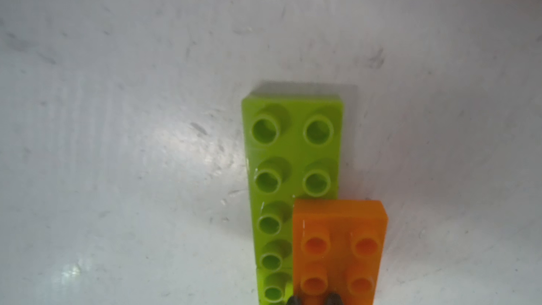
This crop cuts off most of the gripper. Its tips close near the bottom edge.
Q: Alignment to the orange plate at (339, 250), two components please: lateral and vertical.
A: Right: 0.5 inches, then up: 1.0 inches
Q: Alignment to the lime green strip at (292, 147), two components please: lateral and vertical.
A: Left: 0.1 inches, then up: 2.2 inches
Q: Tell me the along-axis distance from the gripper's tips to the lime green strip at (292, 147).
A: About 0.4 inches
